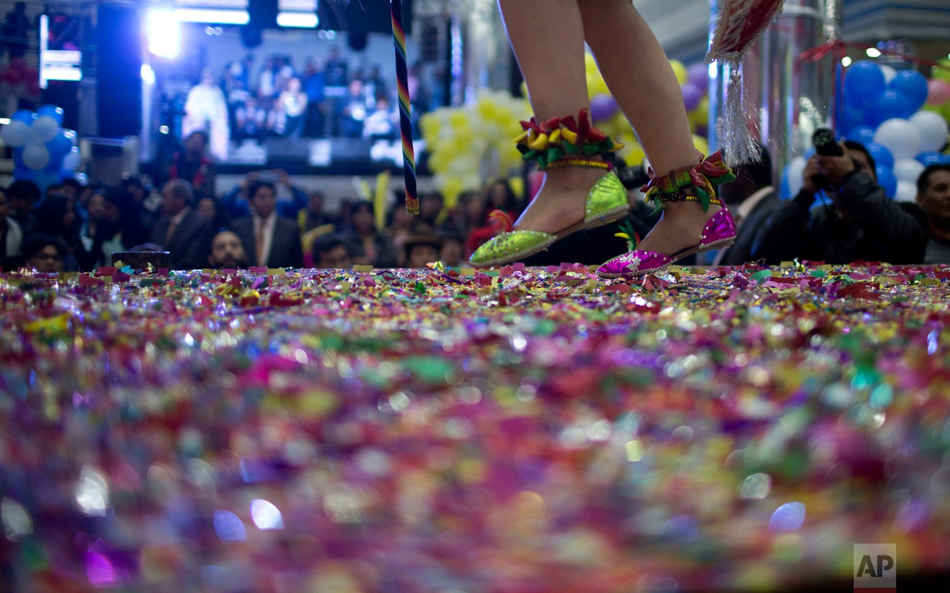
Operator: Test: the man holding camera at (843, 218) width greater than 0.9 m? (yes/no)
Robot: No.
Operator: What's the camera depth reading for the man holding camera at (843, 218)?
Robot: The depth is 3.91 m.
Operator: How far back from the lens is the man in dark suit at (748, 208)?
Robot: I'd estimate 4.30 m.
